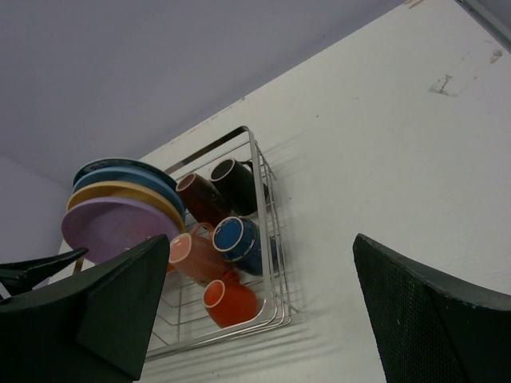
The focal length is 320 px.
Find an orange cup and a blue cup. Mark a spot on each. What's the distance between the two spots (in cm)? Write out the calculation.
Orange cup: pixel (229, 302), depth ≈ 39.5 cm
Blue cup: pixel (236, 235), depth ≈ 40.1 cm
Offset across the image ≈ 8.4 cm
Depth offset = 40.1 − 39.5 = 0.6 cm
Straight-line distance = √(offset across the image² + depth offset²) = √(8.4² + 0.6²) = 8.4 cm
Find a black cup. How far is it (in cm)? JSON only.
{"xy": [231, 179], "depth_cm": 47.0}
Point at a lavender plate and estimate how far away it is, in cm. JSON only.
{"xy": [107, 225], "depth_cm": 52.7}
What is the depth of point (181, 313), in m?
0.53
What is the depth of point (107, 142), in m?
0.89
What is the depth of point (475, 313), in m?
0.06
